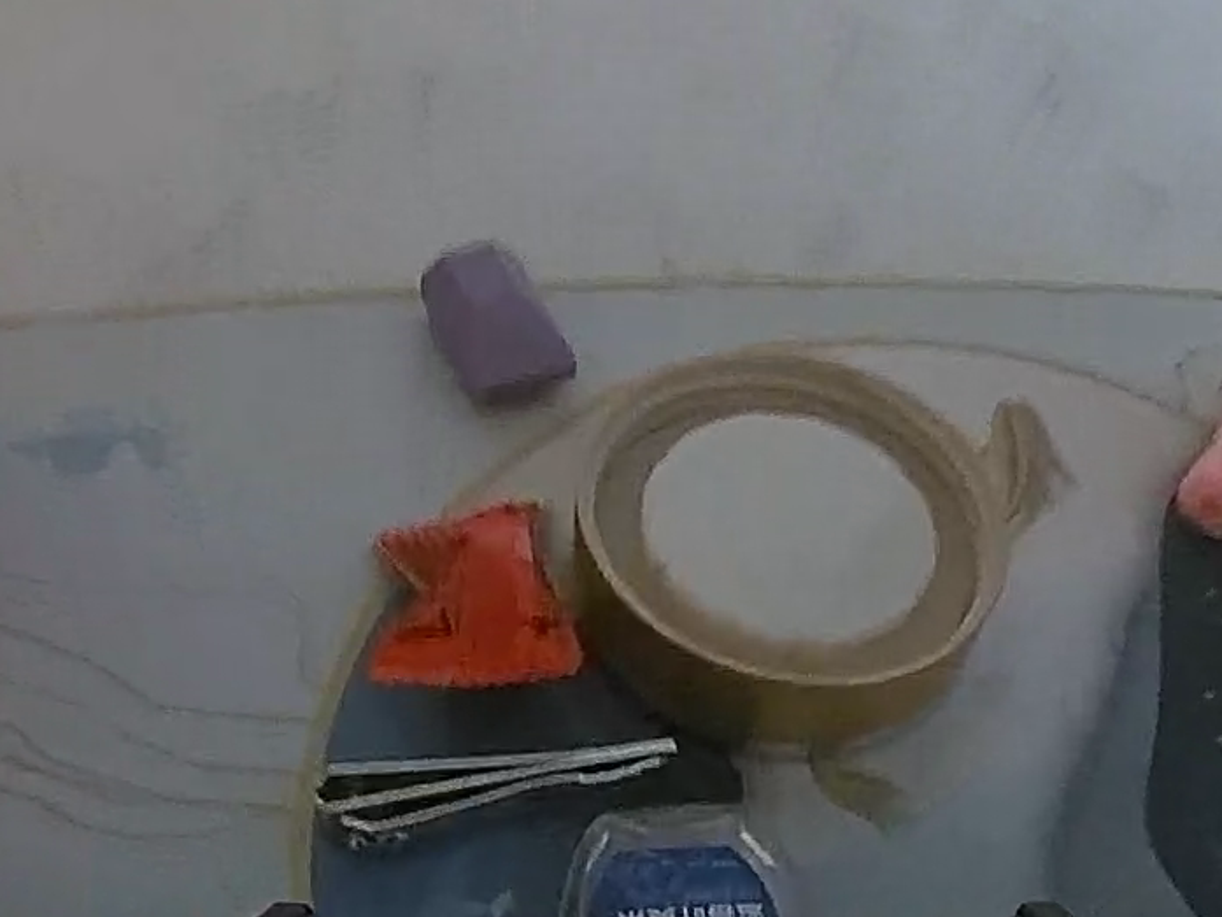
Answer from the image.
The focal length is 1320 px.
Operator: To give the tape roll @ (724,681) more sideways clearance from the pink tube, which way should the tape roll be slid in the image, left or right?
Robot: left
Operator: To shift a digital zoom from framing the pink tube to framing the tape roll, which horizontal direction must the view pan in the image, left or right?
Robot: left
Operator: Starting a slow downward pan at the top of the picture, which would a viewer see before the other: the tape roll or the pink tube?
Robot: the pink tube
